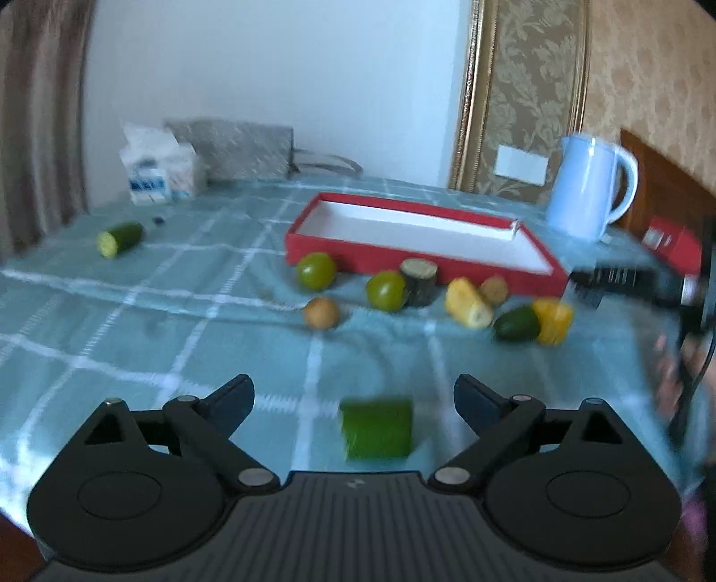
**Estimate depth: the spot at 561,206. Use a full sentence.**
In this image, the depth of the spot at 561,206 is roughly 63 cm.

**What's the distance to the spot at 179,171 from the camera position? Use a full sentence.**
The spot at 179,171 sits 49 cm from the camera.

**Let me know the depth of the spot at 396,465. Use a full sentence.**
The camera sees the spot at 396,465 at a depth of 16 cm.

